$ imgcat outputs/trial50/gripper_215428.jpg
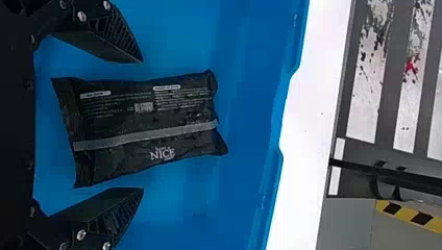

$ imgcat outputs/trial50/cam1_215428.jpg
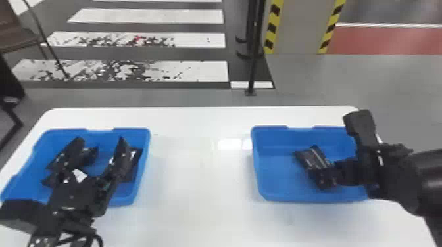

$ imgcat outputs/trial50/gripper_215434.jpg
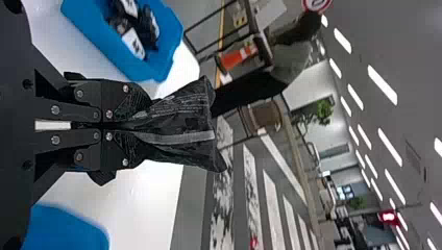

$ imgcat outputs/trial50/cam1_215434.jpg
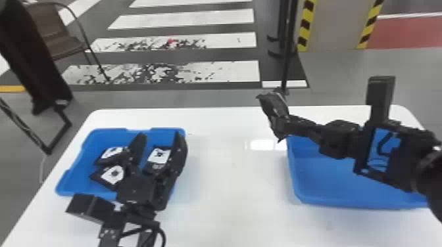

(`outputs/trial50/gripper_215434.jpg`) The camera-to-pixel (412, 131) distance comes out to 388.7 cm.
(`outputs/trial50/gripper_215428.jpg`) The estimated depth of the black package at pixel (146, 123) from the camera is 19.9 cm.
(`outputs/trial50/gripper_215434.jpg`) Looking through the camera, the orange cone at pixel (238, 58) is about 316.7 cm away.
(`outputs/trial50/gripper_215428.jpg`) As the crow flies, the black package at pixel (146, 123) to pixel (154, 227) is 11.1 cm.
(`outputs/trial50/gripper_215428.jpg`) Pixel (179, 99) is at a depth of 21.2 cm.
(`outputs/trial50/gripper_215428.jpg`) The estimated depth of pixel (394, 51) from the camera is 197.0 cm.
